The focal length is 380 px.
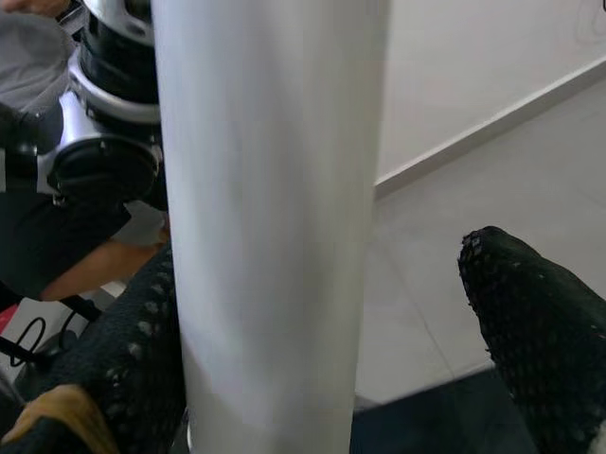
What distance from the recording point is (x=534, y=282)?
7.2 cm

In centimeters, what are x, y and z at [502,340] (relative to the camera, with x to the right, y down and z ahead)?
(4.1, 2.4, 7.7)

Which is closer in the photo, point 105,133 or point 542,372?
point 542,372

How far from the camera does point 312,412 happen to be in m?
0.067

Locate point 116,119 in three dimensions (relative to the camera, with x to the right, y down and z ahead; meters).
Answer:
(-0.101, -0.057, 0.212)

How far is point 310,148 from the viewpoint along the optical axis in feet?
0.189

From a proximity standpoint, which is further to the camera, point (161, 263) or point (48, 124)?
point (48, 124)

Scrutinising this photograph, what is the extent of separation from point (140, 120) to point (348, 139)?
18.6 centimetres

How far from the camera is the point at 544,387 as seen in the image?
2.55 inches

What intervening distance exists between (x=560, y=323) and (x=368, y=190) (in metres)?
0.040

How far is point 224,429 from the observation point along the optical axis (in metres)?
0.066

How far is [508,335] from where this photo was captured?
0.075 metres

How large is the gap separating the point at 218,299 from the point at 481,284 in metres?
0.060

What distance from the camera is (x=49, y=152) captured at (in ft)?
0.703

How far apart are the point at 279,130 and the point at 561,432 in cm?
6.6

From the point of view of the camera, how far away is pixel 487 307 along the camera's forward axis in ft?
0.273

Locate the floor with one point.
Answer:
[473,180]
